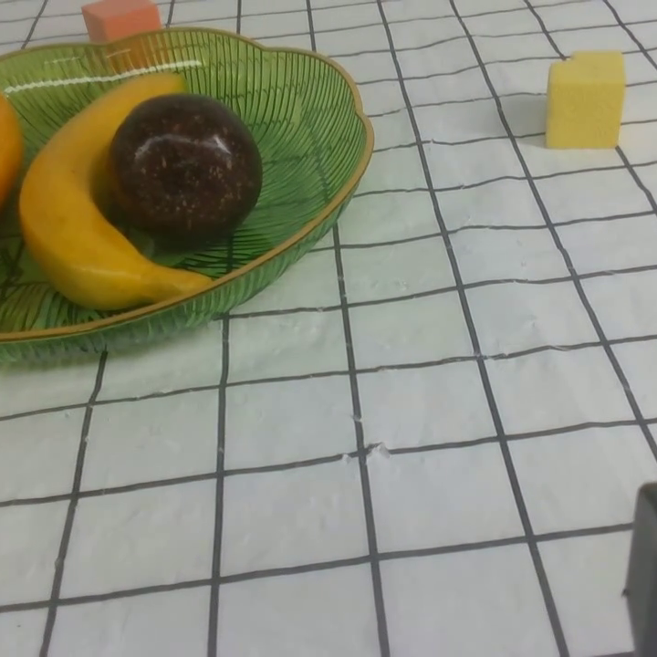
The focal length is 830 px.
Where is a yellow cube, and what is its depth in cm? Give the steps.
Pixel: (589, 83)
Endpoints: (585, 51), (585, 148)
Span in the image = 148 - 51 = 97 px
Actual span: about 4.6 cm
Distance from the camera = focal length * actual span / span in the image = 830 * 4.6 / 97 = 39.4 cm
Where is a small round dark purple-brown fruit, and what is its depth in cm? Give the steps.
Pixel: (182, 151)
Endpoints: (121, 123), (248, 215)
Span in the image = sqrt((248 - 121)^2 + (215 - 123)^2) = 157 px
Actual span: about 6.2 cm
Distance from the camera = focal length * actual span / span in the image = 830 * 6.2 / 157 = 32.8 cm
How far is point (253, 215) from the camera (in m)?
0.385
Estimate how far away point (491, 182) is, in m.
0.392
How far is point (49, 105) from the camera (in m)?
0.435
